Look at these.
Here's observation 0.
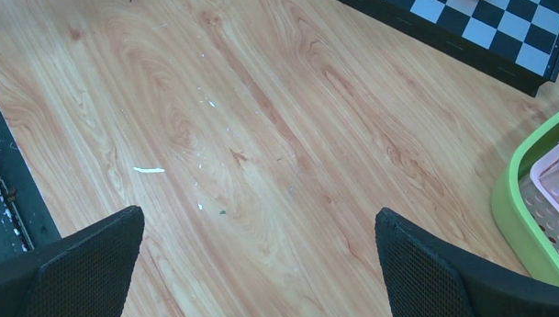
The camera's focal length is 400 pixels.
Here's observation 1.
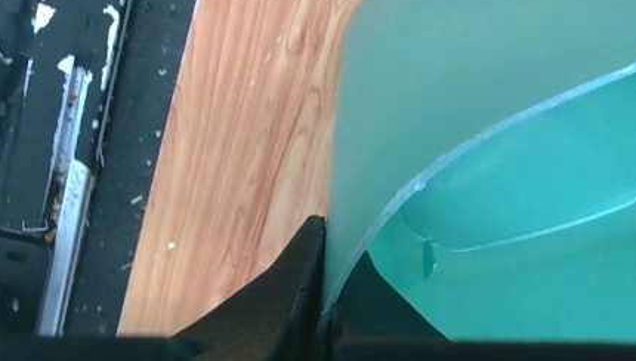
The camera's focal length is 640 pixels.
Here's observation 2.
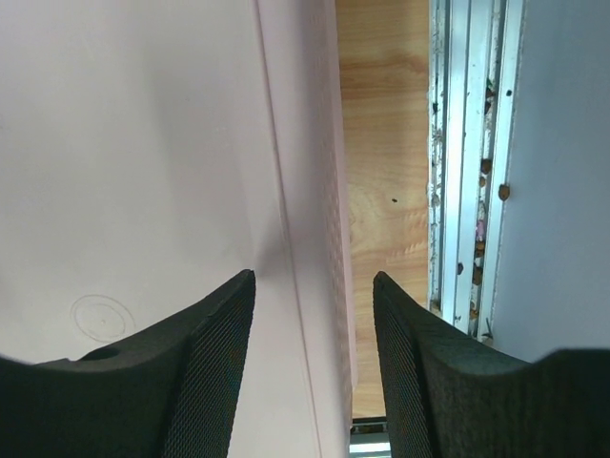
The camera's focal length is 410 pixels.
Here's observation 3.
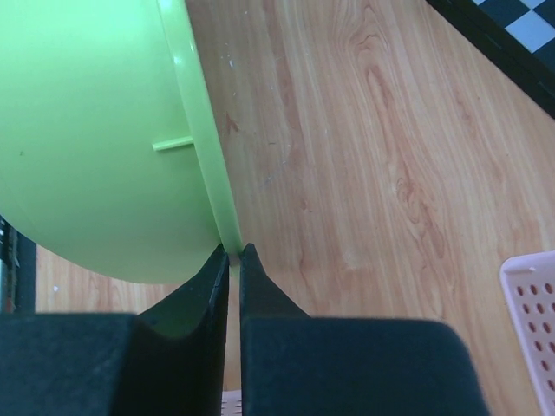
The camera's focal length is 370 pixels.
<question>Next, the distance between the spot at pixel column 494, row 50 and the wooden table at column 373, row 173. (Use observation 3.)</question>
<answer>roughly 18.5cm</answer>
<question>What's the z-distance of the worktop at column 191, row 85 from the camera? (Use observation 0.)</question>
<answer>roughly 47.7cm</answer>
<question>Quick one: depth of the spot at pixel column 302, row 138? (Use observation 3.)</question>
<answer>roughly 38.0cm</answer>
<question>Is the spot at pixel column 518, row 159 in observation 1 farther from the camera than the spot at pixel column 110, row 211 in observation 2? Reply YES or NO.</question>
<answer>YES</answer>
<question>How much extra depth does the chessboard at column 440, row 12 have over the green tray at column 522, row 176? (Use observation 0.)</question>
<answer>roughly 11.2cm</answer>
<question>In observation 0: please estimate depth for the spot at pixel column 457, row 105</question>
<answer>roughly 49.8cm</answer>
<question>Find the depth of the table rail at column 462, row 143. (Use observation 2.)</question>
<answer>roughly 25.8cm</answer>
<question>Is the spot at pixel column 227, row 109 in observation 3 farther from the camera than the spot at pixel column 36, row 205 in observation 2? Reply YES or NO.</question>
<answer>YES</answer>
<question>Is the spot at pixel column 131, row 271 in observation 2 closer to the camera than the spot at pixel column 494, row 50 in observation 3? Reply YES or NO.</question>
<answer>YES</answer>
